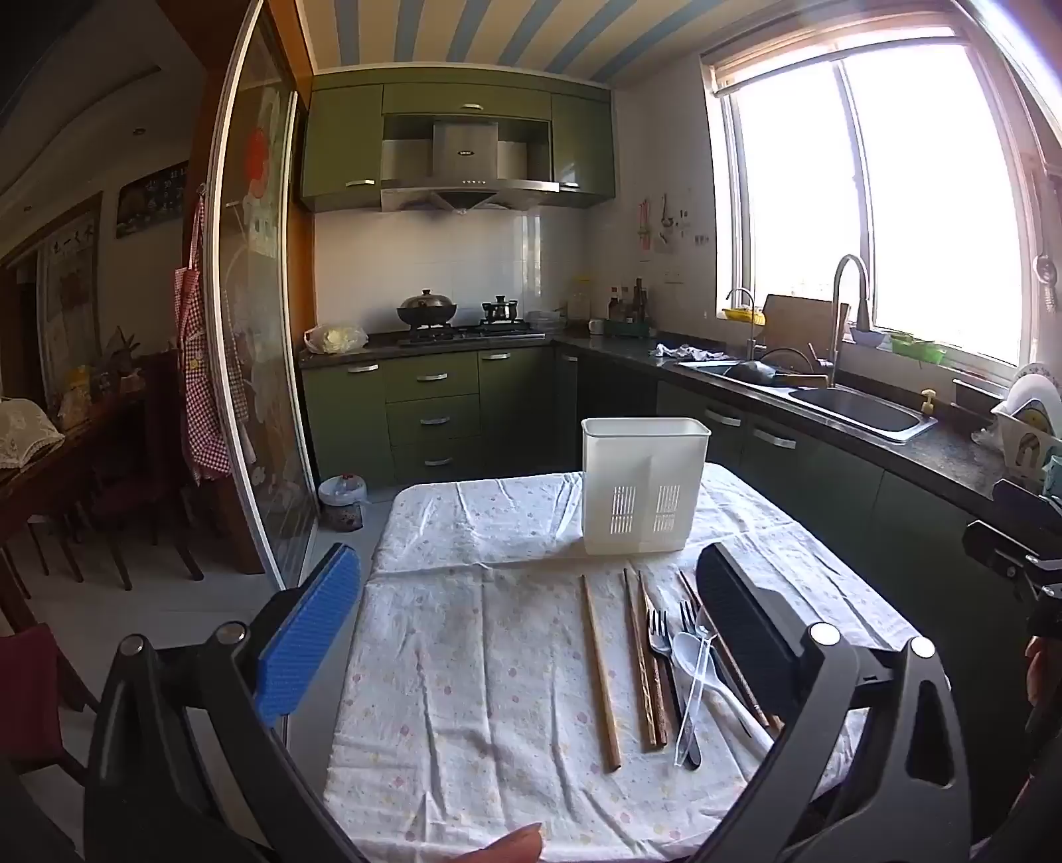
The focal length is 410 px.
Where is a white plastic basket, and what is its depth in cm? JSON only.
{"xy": [643, 465], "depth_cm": 44.2}
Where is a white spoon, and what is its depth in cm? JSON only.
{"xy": [683, 645], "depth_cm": 33.1}
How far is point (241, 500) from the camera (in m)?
0.966
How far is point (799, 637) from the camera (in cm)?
6.5
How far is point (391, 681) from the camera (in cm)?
30.1
